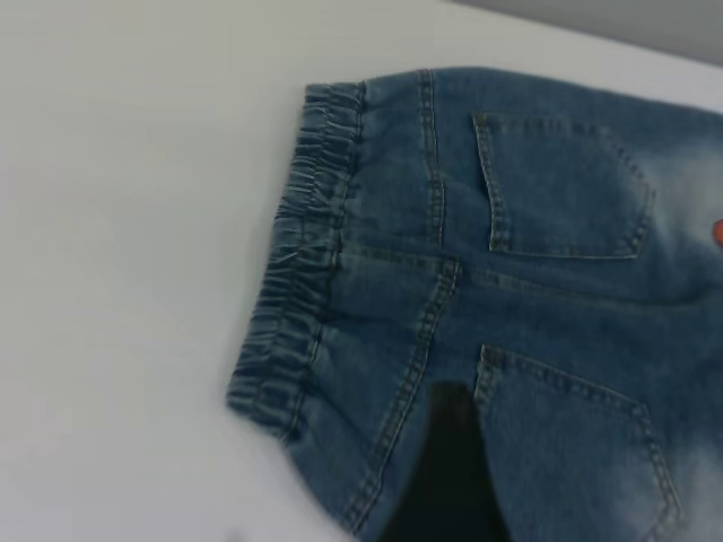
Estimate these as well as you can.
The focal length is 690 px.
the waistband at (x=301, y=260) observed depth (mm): 426
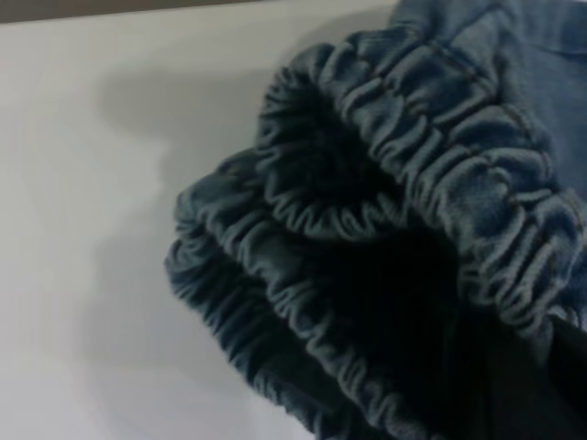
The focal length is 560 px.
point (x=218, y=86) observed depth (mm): 270
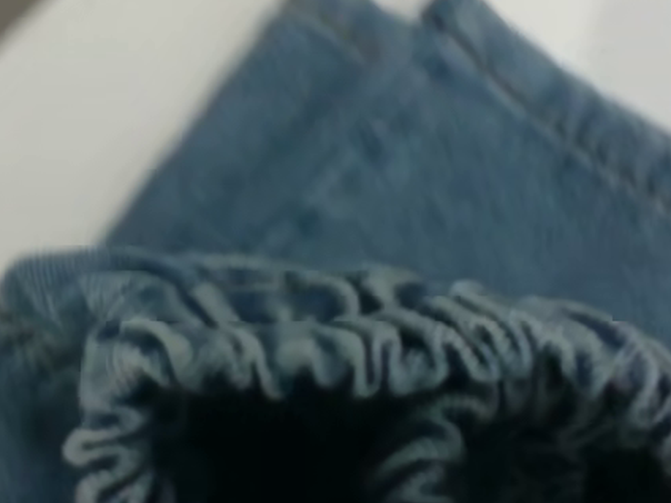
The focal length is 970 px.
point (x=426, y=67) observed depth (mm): 290
